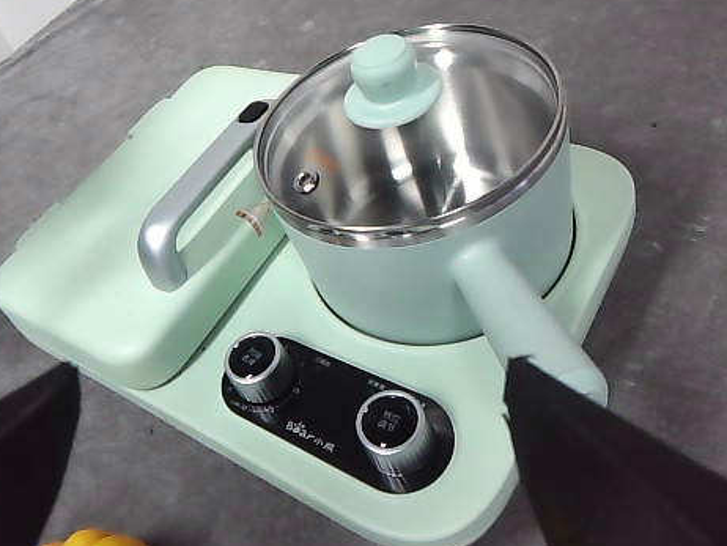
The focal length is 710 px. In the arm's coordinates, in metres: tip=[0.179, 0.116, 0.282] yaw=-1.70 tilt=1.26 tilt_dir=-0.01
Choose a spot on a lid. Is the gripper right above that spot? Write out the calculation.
Lid: pixel (405, 139)
Where the gripper would land: below the image
Offset right in the image ~ 0.019 m
Offset up in the image ~ 0.212 m
Image right, in the arm's axes = (cos(yaw), sin(yaw)) = (cos(-1.70), sin(-1.70)) = (-0.129, -0.992)
Image up, in the arm's axes = (-sin(yaw), cos(yaw)) = (0.992, -0.129)
Move = offset right * image right + offset up * image up = 0.019 * (-0.129, -0.992) + 0.212 * (0.992, -0.129) = (0.208, -0.046) m
New position = tip + move = (0.179, 0.116) + (0.208, -0.046) = (0.387, 0.070) m
Distance to move = sqrt(0.208**2 + (-0.046)**2) = 0.213 m
Lined up (within 0.02 m)? 0.213 >= 0.02, so no
